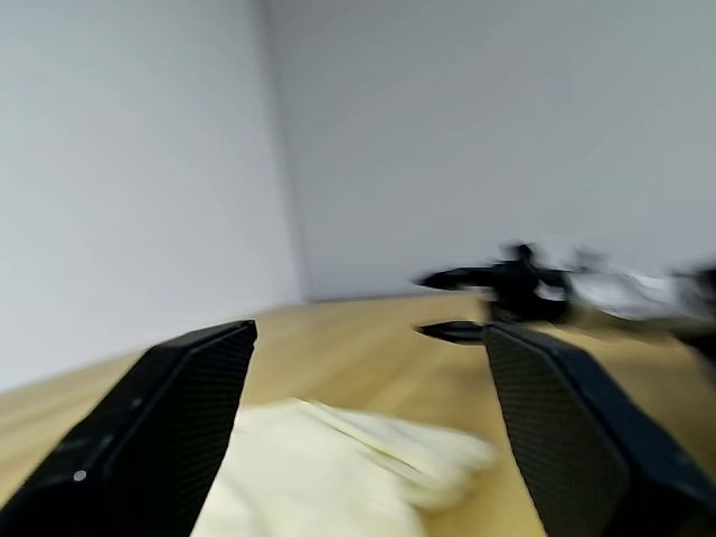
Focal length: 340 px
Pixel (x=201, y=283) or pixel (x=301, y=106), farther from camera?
Comparing how far pixel (x=201, y=283) and pixel (x=301, y=106) are from the camera, the farther is pixel (x=301, y=106).

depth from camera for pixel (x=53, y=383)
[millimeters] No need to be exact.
From the lens, pixel (x=53, y=383) is about 547mm away.

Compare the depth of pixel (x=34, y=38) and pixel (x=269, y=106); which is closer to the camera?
Comparing pixel (x=34, y=38) and pixel (x=269, y=106), the smaller distance from the camera belongs to pixel (x=34, y=38).

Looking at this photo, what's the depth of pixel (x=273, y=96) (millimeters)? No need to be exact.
The distance from the camera to pixel (x=273, y=96) comes out to 983mm.

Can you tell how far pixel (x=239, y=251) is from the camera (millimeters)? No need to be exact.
From where the picture was taken, pixel (x=239, y=251) is about 891mm away.

